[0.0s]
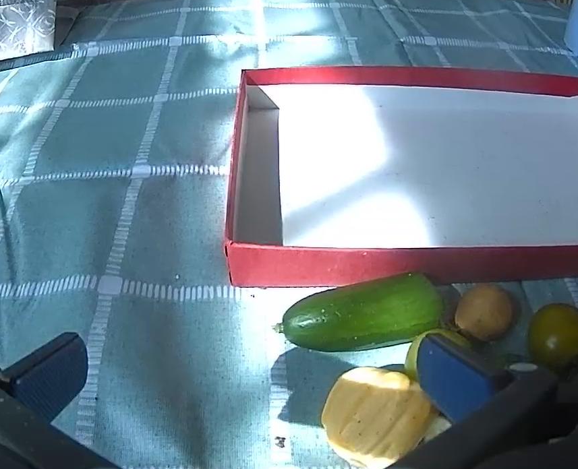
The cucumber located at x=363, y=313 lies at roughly 22.4cm from the camera.
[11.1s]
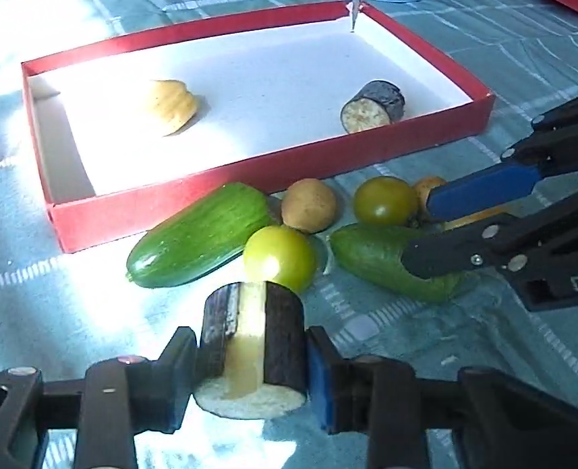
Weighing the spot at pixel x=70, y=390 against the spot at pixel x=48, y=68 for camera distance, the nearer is the spot at pixel x=70, y=390.
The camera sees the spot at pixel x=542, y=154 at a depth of 20.6cm.
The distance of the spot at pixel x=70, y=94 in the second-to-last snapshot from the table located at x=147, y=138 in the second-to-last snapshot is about 11.7cm.
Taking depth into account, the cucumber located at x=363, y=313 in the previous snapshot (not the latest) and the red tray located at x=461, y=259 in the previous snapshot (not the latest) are 6.6cm apart.
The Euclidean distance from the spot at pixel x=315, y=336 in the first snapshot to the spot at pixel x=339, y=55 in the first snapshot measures 32.8cm.
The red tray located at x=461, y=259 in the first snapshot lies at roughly 25.1cm from the camera.
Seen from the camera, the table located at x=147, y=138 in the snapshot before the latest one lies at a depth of 36.2cm.
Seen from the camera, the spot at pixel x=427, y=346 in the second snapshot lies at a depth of 22.8cm.
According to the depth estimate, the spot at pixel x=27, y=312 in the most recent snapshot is 21.6cm from the camera.
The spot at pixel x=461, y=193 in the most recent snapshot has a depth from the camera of 23.0cm.
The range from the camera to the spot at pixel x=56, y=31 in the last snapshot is 44.7cm.
